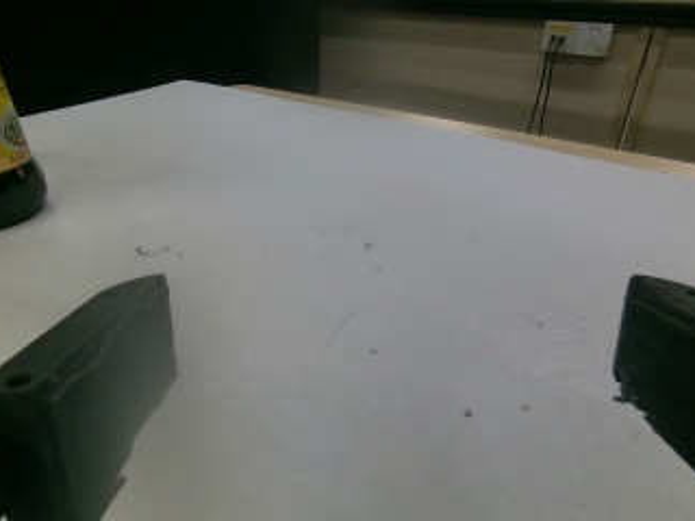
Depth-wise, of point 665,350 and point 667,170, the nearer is point 665,350.
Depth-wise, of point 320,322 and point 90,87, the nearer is point 320,322.
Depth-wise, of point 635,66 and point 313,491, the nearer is point 313,491.
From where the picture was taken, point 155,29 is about 104.5 cm away.
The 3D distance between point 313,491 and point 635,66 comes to 145.5 cm.
